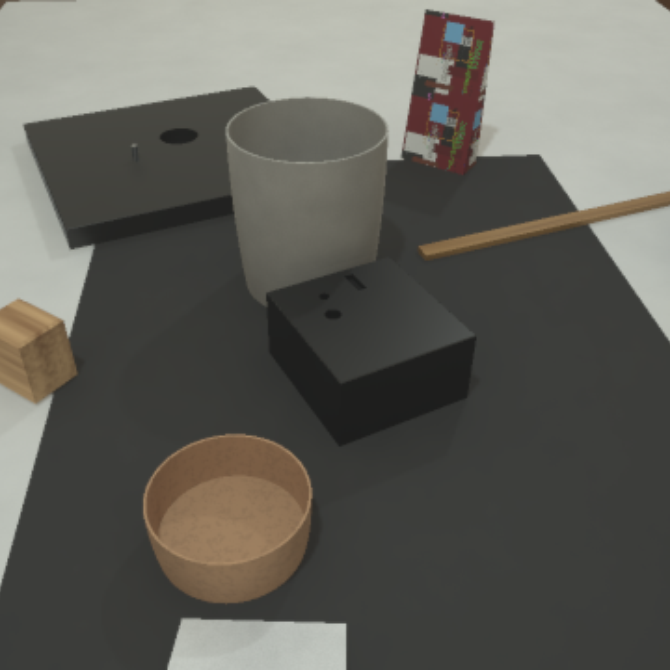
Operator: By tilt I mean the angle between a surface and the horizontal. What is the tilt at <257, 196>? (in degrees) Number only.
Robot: 89
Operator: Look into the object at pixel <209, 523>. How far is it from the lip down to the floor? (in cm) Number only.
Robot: 2
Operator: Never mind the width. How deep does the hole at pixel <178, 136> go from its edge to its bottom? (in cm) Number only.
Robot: 1
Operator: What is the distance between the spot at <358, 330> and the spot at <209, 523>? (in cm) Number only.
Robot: 11
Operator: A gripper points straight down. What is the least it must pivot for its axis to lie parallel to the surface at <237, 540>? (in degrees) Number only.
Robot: 90
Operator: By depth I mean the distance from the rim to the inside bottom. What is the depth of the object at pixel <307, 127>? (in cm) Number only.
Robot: 9
